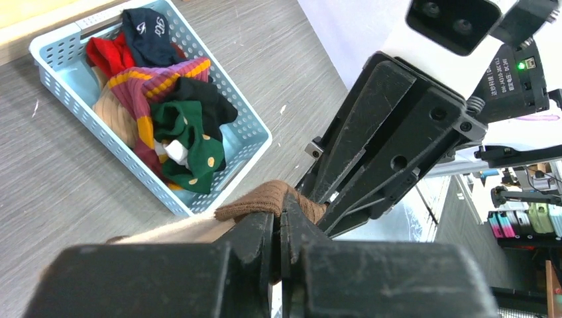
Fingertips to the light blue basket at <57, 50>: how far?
36.9 centimeters

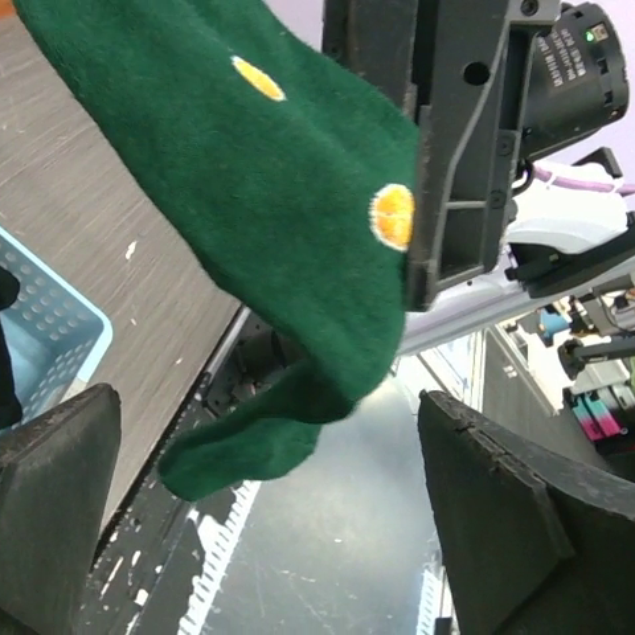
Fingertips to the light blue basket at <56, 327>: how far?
40.9 centimeters

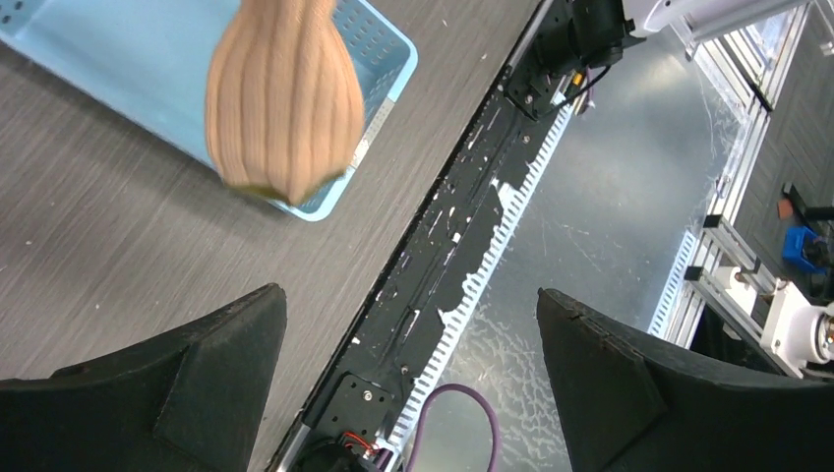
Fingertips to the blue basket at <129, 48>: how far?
39.5 centimeters

